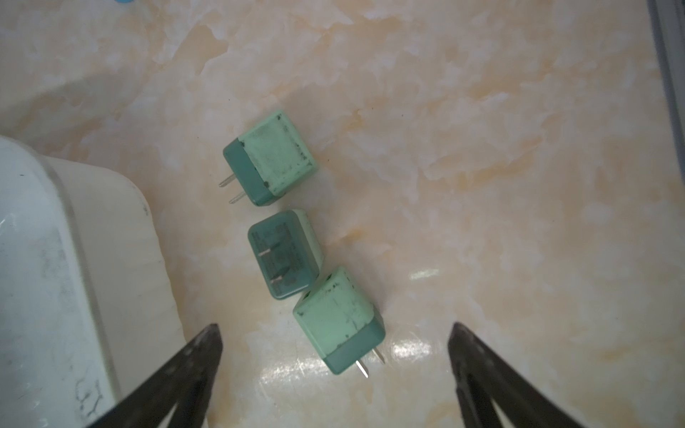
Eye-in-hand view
The range from the camera to pixel (573, 105) is 16 cm.
Depth-wise, pixel (121, 123) exceeds pixel (253, 201) by 3 cm.
The distance separating pixel (253, 201) and pixel (121, 123) is roughly 13 cm.
In the real scene, pixel (97, 201) and pixel (433, 374) are separated by 23 cm, point to point.
The estimated distance from pixel (573, 105) to pixel (448, 223) is 11 cm.
Pixel (448, 223) appears at a camera distance of 16 cm.
In camera coordinates, pixel (97, 201) has a depth of 14 cm.
The photo places pixel (433, 374) at a depth of 17 cm.
